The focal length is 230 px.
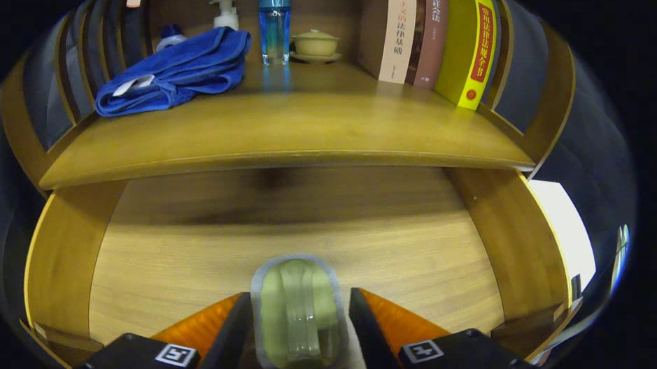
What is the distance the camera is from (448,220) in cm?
26.7

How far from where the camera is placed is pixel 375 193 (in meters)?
0.285

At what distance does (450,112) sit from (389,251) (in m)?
0.198

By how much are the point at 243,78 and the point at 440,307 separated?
0.387m

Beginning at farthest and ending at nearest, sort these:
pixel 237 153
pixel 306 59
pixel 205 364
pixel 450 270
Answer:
1. pixel 306 59
2. pixel 450 270
3. pixel 237 153
4. pixel 205 364

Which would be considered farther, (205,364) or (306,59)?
(306,59)

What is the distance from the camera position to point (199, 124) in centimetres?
15.7

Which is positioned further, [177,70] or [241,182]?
[241,182]

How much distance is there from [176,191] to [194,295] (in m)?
0.163

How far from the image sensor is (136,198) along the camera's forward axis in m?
0.238

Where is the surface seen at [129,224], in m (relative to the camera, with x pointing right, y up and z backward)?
(-0.250, -0.052, -0.205)

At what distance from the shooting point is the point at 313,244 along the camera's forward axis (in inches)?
8.81

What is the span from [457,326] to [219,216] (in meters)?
0.304

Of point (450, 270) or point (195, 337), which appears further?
point (450, 270)

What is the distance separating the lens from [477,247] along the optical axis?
0.792ft

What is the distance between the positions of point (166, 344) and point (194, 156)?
0.400 ft

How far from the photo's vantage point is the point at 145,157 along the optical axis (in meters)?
0.123

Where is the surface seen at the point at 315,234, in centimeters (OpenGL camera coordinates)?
(-1.3, -5.9, -23.3)

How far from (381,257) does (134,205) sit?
324 mm

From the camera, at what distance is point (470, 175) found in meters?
0.272

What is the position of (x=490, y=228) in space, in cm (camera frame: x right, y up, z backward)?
(21.2, -5.7, -23.6)

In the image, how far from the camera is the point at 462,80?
23.5 centimetres

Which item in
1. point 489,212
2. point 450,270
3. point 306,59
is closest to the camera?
point 450,270
